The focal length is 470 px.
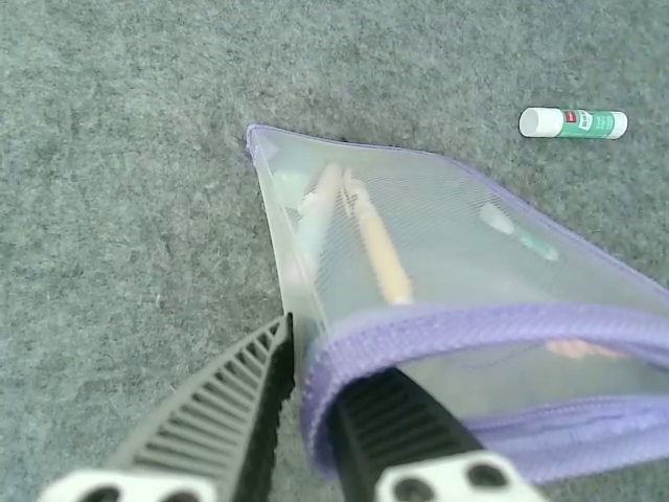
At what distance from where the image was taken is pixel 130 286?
25.0 cm

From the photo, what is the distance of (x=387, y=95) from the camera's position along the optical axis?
1.015ft

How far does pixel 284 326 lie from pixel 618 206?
1.072 feet

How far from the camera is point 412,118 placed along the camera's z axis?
0.313 meters

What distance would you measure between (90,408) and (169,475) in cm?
19.2

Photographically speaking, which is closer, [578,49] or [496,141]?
[496,141]

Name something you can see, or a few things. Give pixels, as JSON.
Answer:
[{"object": "pouch", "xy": [439, 263]}]

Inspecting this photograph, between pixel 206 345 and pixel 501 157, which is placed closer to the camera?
pixel 206 345

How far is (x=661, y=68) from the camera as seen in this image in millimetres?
389

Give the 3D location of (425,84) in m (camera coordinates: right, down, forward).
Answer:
(0.063, -0.113, 0.319)

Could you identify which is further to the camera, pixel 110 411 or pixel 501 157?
pixel 501 157

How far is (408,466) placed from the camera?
0.261 ft

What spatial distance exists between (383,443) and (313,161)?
189 millimetres

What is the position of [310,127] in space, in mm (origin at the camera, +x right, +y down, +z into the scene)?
(-13, -76, 291)

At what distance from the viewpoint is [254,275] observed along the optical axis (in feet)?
0.886

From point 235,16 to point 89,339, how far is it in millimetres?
201

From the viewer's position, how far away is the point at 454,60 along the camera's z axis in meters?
0.328

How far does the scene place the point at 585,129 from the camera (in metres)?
0.335
